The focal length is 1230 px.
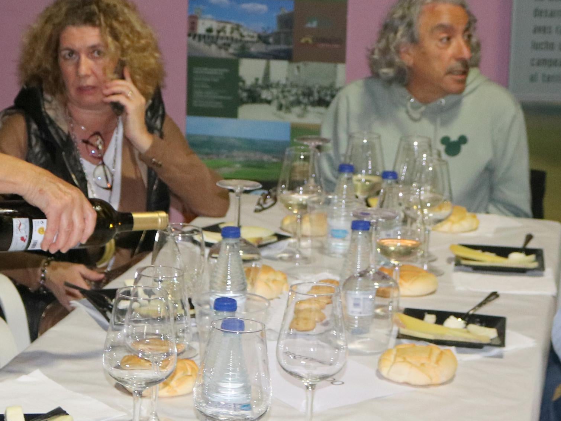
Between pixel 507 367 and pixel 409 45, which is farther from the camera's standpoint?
pixel 409 45

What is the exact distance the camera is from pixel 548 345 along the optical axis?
112 inches

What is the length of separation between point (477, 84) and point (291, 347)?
8.22 feet

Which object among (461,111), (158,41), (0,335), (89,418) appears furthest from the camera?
(158,41)

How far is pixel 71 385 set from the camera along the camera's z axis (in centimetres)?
224

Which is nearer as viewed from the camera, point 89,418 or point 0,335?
point 89,418

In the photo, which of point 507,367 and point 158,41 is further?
point 158,41

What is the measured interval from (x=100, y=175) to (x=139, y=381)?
6.08 feet

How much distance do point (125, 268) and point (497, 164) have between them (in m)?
1.38

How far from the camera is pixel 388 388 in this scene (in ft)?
7.39

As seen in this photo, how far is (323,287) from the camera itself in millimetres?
2613

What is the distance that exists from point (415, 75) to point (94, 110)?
1153 mm

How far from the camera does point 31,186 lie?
2.50m

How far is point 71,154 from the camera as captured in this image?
3581mm

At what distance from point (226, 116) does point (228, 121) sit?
0.9 inches

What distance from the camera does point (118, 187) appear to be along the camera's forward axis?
370 centimetres

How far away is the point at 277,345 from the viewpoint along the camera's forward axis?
6.68 feet

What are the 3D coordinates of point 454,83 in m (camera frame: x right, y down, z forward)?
(0.58, -0.42, 4.08)

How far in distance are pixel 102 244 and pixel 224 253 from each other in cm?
56

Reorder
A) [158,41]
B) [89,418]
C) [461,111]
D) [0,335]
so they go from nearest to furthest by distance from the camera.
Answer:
[89,418]
[0,335]
[461,111]
[158,41]

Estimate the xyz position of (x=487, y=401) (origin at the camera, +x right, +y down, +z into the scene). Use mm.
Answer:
(371, 342, 2224)

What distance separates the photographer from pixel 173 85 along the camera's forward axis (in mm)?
5420

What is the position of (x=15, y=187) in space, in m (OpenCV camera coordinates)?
(-0.54, -0.05, 2.51)
